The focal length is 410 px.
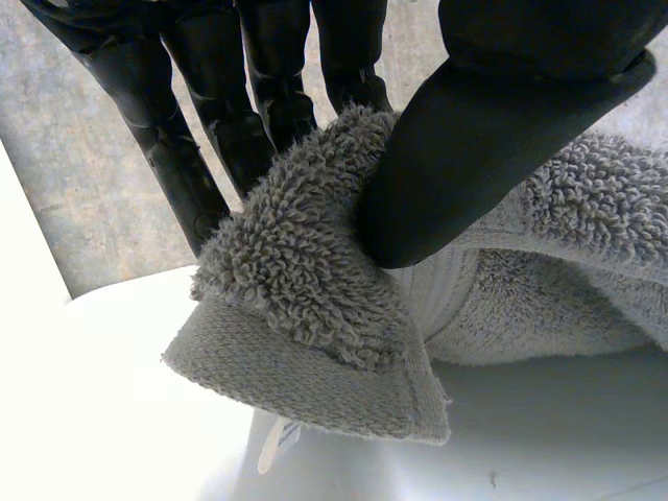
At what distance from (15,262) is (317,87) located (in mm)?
486

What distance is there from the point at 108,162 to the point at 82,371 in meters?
0.31

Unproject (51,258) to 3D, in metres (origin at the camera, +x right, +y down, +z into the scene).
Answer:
(-0.428, 0.007, 0.614)

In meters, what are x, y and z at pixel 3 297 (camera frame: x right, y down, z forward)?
(-0.411, 0.055, 0.504)

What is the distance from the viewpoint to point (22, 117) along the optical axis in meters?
0.56

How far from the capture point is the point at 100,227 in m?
0.62

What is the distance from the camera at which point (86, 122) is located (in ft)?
1.90

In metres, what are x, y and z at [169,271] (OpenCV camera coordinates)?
(-0.264, 0.029, 0.654)

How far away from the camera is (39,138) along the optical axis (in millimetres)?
574

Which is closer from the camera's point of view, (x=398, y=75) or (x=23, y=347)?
(x=23, y=347)

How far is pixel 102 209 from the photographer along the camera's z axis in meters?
0.62

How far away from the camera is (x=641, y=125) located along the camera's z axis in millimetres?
729

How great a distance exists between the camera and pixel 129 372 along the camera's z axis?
0.43 metres

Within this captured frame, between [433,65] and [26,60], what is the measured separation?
0.58 meters

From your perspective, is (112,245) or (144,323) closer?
(144,323)

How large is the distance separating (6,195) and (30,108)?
0.13 meters

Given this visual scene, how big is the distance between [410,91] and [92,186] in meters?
0.51

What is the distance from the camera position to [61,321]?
21.62 inches

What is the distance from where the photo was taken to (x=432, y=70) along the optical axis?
2.105 ft

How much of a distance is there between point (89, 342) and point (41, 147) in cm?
30.2

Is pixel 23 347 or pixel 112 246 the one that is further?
pixel 112 246
